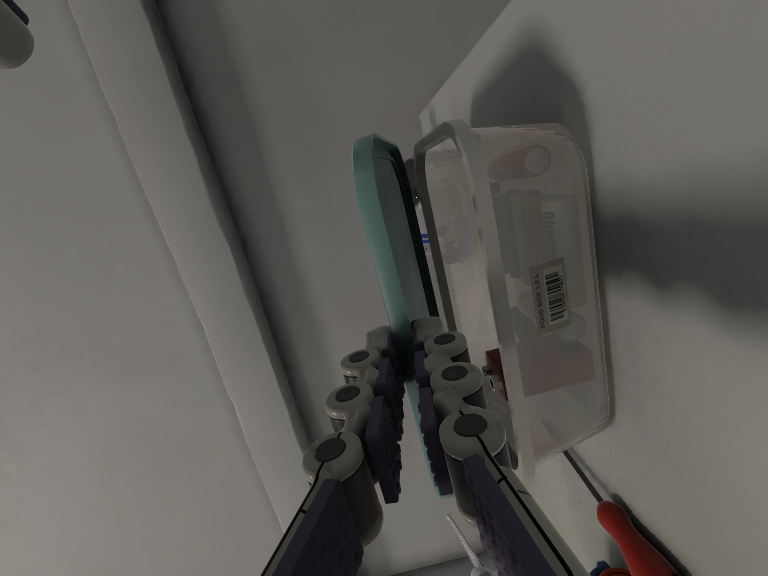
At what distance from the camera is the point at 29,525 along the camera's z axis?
0.61 meters

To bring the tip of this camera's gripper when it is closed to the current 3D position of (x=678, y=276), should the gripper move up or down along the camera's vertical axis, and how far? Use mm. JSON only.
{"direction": "up", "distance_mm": 34}

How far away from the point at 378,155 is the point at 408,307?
7.6 centimetres

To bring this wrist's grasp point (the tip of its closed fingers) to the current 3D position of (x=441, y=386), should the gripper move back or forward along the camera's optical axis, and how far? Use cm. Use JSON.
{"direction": "back", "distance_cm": 4.2}

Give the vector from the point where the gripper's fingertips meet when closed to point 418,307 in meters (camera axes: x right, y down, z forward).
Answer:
(0.011, -0.018, 0.082)

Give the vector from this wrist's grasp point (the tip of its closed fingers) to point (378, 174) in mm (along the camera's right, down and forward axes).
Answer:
(-12, -85, 36)

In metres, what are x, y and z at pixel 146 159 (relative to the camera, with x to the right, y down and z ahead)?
(-0.281, -0.152, 0.442)

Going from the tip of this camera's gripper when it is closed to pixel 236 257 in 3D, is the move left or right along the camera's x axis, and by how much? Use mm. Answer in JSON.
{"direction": "left", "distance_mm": 202}

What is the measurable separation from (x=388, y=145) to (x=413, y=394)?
13.4 centimetres

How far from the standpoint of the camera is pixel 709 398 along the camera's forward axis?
0.12m

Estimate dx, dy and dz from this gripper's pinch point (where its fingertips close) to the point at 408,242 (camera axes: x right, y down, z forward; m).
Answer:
(0.006, -0.060, 0.097)

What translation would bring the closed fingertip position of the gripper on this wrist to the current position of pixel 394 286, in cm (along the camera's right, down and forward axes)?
(-0.6, -3.1, -0.4)

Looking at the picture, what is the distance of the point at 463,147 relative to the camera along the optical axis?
0.441ft

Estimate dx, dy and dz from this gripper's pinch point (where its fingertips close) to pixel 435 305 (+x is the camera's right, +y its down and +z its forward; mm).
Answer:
(30, -17, 138)

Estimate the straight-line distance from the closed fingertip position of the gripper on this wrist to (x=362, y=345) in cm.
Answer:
42.7

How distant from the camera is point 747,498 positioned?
0.11m

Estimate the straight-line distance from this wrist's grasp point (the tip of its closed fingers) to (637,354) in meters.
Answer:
0.09

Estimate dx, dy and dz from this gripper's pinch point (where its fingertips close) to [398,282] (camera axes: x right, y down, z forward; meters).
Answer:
(-0.004, -0.032, -0.005)

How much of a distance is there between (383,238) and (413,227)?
13.6 centimetres

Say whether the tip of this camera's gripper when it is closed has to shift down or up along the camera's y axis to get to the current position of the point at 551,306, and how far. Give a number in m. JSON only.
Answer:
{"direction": "up", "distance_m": 0.023}
